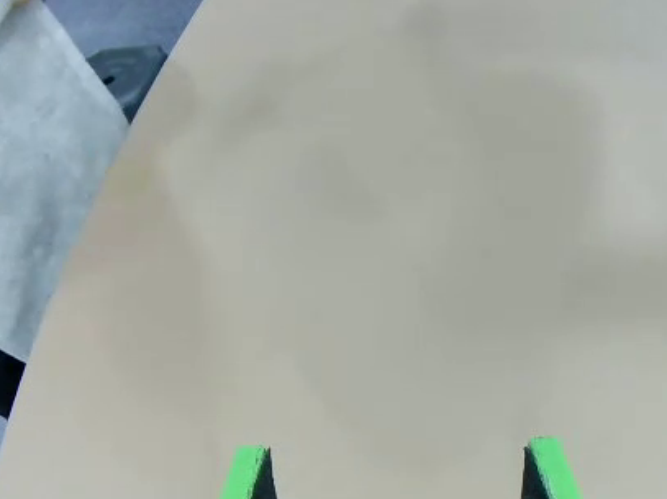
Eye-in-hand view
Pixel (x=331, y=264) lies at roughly 41 centimeters from the camera.
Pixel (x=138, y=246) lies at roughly 44 centimeters from the camera.
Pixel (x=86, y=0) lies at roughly 255 centimeters from the camera.
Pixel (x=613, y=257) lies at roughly 39 centimeters from the camera.
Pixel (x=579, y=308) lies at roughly 37 centimeters from the camera.
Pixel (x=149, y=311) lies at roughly 41 centimeters from the camera.
